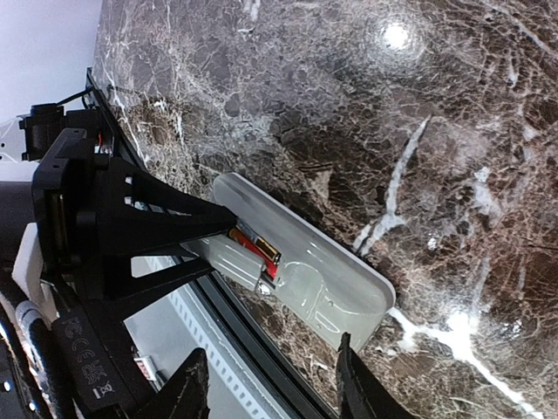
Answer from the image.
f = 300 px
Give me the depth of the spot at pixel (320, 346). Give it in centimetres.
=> 17.3cm
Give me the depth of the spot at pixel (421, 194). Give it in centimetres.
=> 11.3cm
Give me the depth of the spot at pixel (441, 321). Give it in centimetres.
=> 11.4cm
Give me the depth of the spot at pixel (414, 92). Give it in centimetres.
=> 10.5cm
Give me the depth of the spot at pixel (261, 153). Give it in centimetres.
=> 17.8cm
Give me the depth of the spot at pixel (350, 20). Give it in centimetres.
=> 11.6cm
